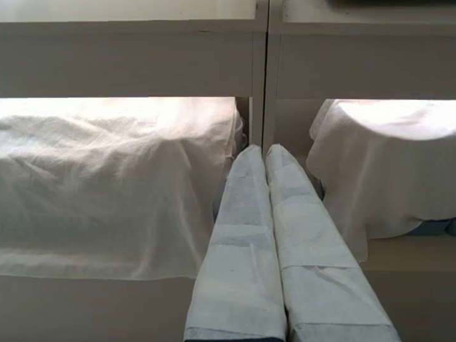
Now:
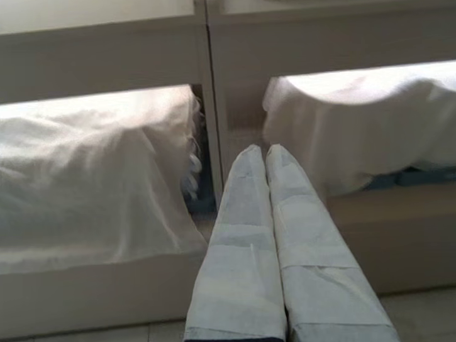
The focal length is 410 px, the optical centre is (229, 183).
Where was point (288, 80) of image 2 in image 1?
[341, 106]
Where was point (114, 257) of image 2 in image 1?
[134, 274]
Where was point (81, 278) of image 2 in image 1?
[97, 291]
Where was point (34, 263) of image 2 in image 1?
[51, 269]
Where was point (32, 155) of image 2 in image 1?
[65, 156]
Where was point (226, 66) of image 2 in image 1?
[280, 81]
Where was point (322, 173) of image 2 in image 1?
[367, 211]
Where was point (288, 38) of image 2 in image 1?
[353, 56]
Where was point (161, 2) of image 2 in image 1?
[220, 5]
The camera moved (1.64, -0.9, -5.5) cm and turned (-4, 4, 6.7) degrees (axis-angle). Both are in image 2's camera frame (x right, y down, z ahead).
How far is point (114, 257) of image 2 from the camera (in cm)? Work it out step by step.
Same point in image 1: (134, 274)
Lens distortion: small
Corrected for the turn = (134, 274) rotated by (4, -4, -6.7) degrees = (115, 258)
Shift in x = 115 - 114 = 1 px, too small to triangulate
Estimated depth ≈ 86.8 cm
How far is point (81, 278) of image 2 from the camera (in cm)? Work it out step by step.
Same point in image 1: (97, 291)
Lens distortion: small
Corrected for the turn = (97, 291) rotated by (4, -4, -6.7) degrees = (79, 279)
Shift in x = 79 - 81 = -2 px, too small to triangulate
Estimated depth ≈ 93.8 cm
